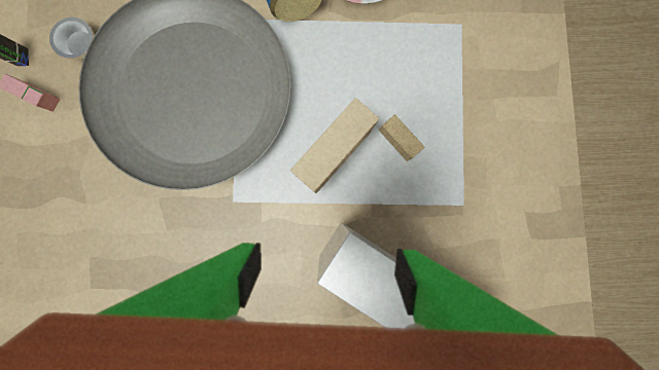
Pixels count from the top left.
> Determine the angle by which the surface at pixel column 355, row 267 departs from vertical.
90 degrees
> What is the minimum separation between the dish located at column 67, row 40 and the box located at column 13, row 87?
0.05 m
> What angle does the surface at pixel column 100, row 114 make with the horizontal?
29 degrees
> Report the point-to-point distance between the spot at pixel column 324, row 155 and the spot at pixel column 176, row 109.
0.21 m
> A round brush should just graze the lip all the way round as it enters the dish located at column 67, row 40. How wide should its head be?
0.04 m
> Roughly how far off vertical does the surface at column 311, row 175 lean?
90 degrees
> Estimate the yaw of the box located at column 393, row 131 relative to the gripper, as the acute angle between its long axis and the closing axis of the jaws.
46 degrees
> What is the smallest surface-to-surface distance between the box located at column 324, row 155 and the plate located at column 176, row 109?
0.04 m
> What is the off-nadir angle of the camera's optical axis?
4 degrees
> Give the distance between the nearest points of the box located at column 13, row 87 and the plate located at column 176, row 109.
0.04 m
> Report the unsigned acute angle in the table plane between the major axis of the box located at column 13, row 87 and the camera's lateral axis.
26 degrees
